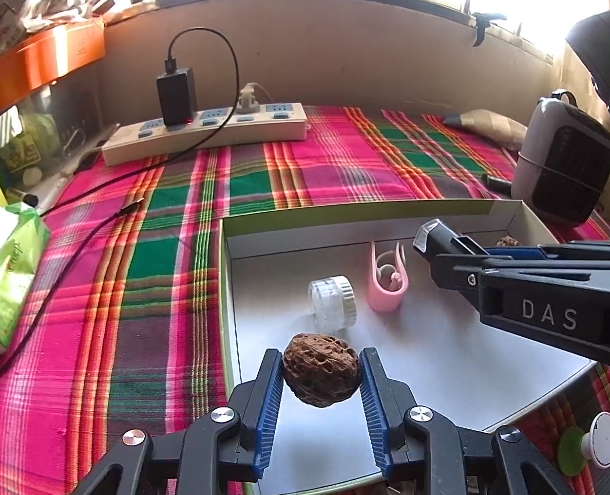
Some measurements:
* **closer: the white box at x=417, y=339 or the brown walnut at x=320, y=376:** The brown walnut.
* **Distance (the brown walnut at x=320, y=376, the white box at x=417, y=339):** 80 mm.
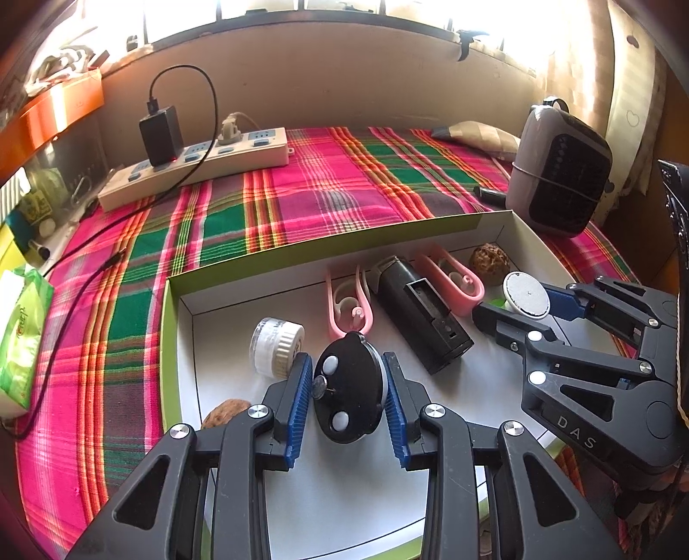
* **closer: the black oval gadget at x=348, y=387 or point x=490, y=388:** The black oval gadget at x=348, y=387.
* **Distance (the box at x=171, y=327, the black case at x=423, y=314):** 122 mm.
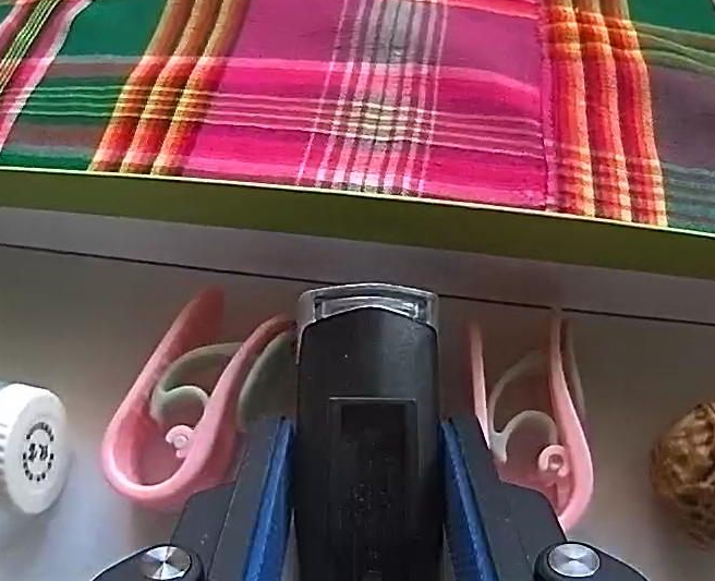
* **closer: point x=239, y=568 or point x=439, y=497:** Point x=239, y=568.
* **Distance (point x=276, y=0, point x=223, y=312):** 115 mm.
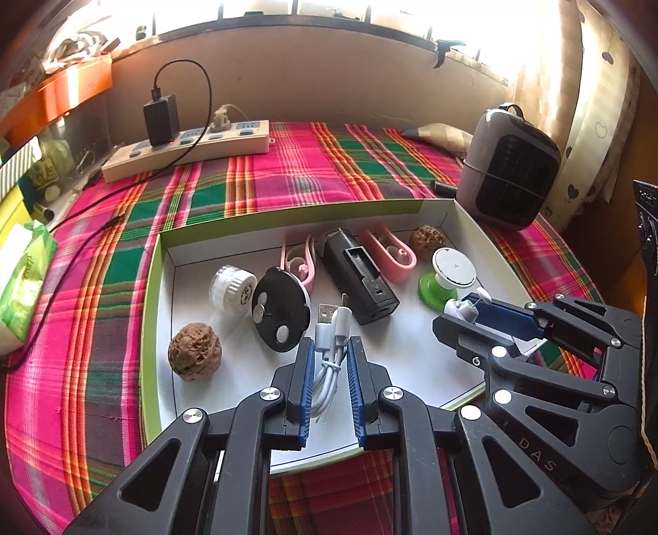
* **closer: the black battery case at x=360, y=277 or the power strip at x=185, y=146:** The black battery case.
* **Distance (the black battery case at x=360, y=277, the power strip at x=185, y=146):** 279 mm.
